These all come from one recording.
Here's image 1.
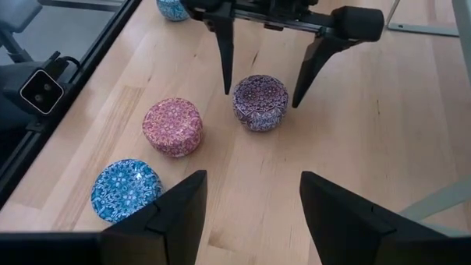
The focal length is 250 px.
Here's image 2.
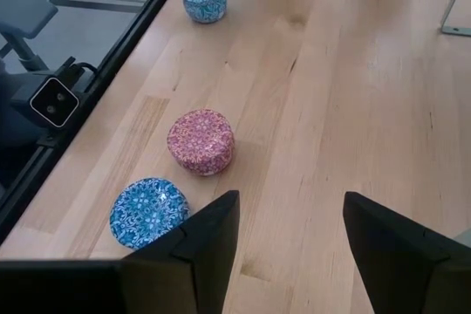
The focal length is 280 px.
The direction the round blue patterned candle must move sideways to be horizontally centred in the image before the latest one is right.
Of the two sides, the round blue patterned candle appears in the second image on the left.
